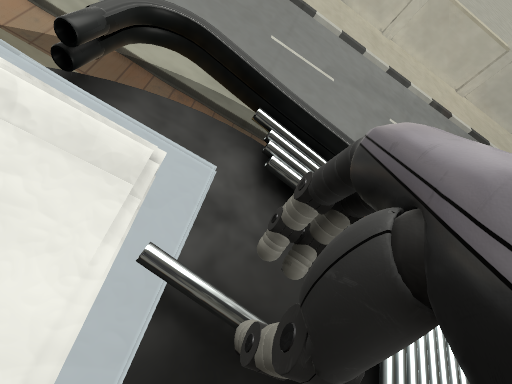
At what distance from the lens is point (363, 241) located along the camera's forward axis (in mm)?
77

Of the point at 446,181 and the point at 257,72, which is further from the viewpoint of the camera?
the point at 257,72

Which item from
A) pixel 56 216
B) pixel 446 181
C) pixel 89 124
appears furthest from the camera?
pixel 89 124

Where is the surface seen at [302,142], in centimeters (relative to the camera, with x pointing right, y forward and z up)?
(4.1, 29.6, 4.3)

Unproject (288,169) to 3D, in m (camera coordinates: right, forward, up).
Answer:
(0.026, 0.268, 0.018)

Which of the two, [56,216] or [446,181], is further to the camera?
[56,216]

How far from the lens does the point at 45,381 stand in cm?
13.8

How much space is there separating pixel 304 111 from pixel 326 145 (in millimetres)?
37

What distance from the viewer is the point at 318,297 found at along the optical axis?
8.4 cm

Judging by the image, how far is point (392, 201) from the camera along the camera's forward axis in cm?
8.7

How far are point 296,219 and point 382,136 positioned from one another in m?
0.070

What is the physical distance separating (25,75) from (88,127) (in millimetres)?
53

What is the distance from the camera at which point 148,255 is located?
17.6cm

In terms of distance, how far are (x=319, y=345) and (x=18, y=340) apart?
0.419 ft

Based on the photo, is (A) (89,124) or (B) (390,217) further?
(A) (89,124)

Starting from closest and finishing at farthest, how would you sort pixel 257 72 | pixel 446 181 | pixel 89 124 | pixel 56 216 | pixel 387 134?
pixel 446 181 → pixel 387 134 → pixel 56 216 → pixel 89 124 → pixel 257 72

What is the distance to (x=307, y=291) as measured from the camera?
89 mm

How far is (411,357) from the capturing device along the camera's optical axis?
9.36 inches

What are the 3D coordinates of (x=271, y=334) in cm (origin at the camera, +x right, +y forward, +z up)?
(0.5, 11.4, -4.8)

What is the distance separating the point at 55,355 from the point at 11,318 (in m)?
0.024

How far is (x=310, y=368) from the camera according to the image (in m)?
0.091

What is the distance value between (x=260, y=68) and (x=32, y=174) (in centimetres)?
19.1

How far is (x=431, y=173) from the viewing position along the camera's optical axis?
76 millimetres
